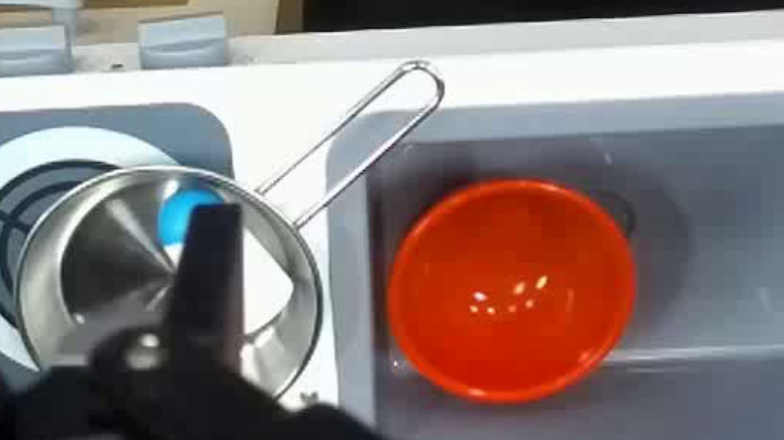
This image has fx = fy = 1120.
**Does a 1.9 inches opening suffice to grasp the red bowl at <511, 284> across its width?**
no

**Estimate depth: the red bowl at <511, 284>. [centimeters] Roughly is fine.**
52 centimeters

